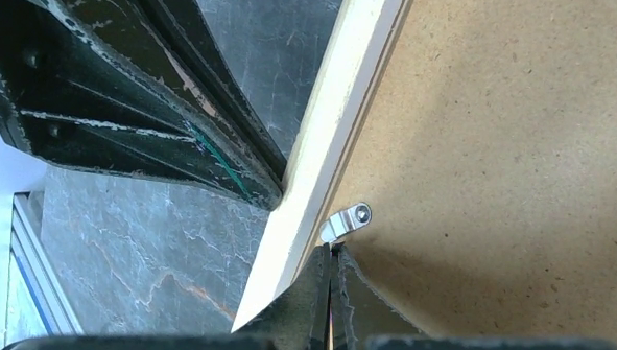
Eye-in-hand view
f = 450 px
Operator: Let me know the depth of the surface at [549, 15]. No need to be exact. Answer in a sentence.
Robot: Its depth is about 10 centimetres.
Operator: depth from camera for the surface at [488, 215]
No need to be exact. Answer in a sentence.
Robot: Its depth is about 12 centimetres.
Operator: What's the depth of the surface at [430, 80] in this frame? No need to be exact. Tell me briefly.
Robot: 13 centimetres from the camera.
Operator: Of the surface at [580, 177] and the surface at [374, 280], is the latter farther from the camera?
Robot: Yes
